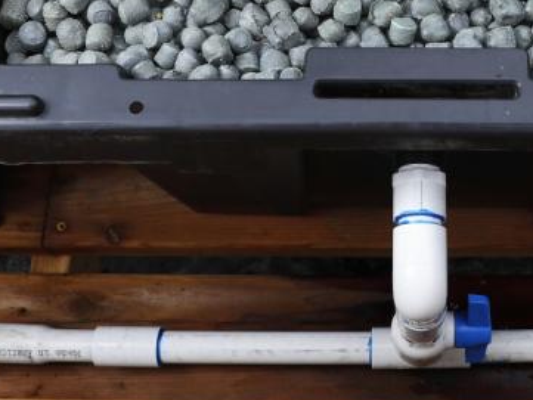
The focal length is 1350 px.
Question: What's the camera depth reading for the black plastic grow bin at pixel [393, 89]?
Answer: 696 mm

Question: how wide is the pvc elbow fitting at pixel [420, 261], more than 46 mm? (yes/no)
Answer: no

Question: What's the length of the vector from the pvc elbow fitting at pixel [420, 261] to the black plastic grow bin at pixel [393, 89]?
Answer: 90 mm

